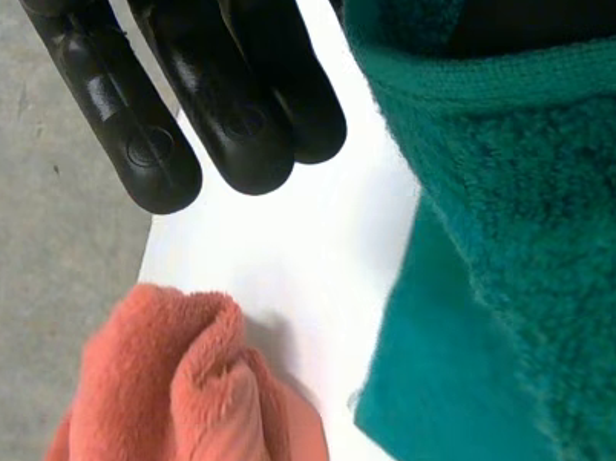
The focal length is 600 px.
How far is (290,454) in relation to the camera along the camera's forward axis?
248 millimetres

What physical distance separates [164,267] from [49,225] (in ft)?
0.433

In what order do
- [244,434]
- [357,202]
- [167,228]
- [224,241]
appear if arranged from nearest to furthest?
[244,434] < [357,202] < [224,241] < [167,228]

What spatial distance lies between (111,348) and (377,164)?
0.137m

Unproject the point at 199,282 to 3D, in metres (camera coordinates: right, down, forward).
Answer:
(-0.078, 0.037, 0.441)

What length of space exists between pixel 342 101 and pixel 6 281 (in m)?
0.413

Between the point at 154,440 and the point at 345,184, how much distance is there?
0.456 ft

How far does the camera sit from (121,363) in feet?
0.814

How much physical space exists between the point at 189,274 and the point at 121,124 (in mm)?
362

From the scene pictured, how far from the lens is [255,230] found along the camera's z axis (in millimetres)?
370

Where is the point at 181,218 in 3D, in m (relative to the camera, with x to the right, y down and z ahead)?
(-0.109, -0.011, 0.523)

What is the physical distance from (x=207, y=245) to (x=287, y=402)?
0.656 feet

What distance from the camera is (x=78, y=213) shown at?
588mm

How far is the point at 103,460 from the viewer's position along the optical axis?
0.247m

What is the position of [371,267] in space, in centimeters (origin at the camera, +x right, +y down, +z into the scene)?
(2.7, 1.5, 25.4)

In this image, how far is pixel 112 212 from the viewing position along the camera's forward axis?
23.70 inches

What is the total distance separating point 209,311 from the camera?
267 mm

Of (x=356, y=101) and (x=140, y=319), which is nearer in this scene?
(x=140, y=319)

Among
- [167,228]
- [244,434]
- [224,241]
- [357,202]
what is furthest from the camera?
[167,228]

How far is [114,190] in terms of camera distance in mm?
600

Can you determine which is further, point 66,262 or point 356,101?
point 66,262

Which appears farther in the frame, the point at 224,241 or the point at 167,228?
the point at 167,228

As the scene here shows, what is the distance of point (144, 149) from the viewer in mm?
118
